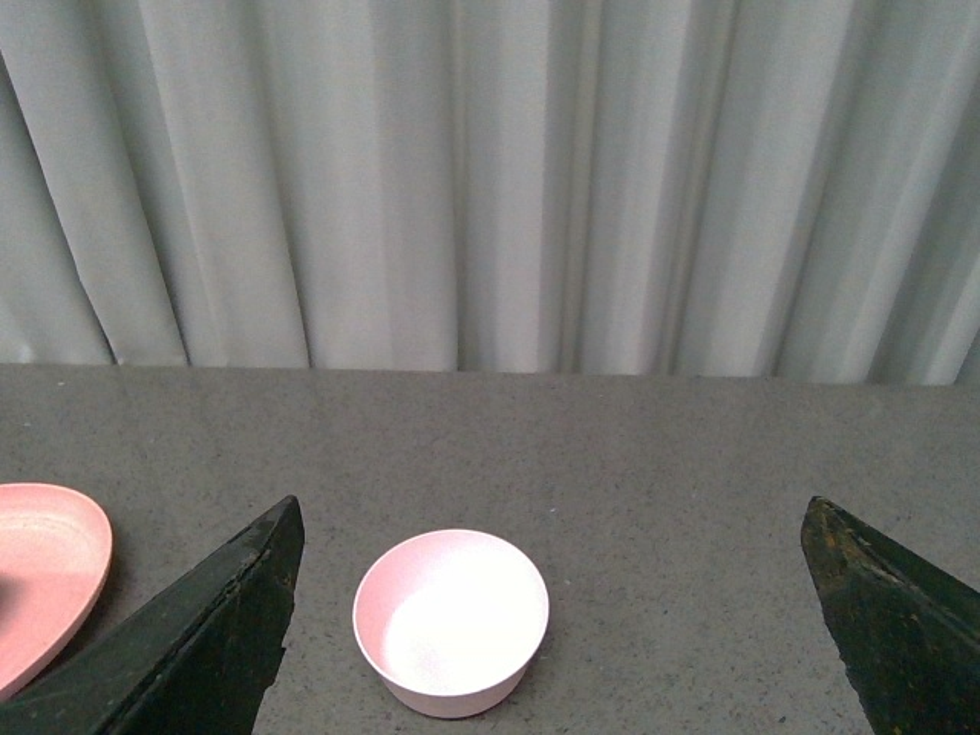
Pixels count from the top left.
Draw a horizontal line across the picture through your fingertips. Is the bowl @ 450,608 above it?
no
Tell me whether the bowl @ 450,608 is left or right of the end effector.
left
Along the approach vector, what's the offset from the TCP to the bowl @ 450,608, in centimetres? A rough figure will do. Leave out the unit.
21
